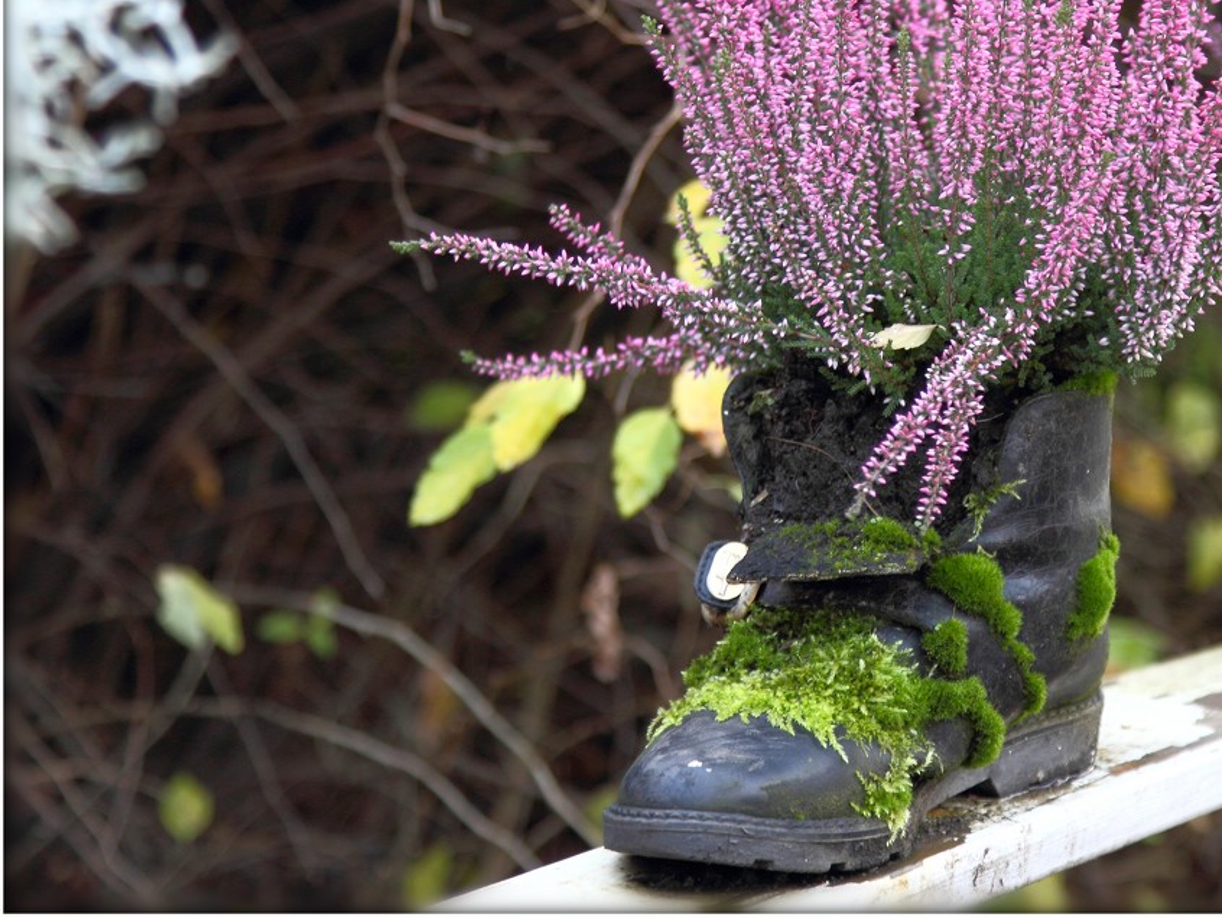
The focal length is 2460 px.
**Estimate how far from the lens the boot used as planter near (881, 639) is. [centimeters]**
Approx. 92.1 cm.

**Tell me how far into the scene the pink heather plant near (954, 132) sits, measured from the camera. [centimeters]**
Approx. 92.6 cm.

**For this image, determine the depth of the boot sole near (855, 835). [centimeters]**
Approx. 86.9 cm.

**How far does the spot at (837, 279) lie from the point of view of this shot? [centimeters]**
Approx. 93.6 cm.

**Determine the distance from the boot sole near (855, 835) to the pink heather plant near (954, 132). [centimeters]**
Approx. 26.2 cm.

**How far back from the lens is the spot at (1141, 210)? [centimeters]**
Approx. 94.4 cm.

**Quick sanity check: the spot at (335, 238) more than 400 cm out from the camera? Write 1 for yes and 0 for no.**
0

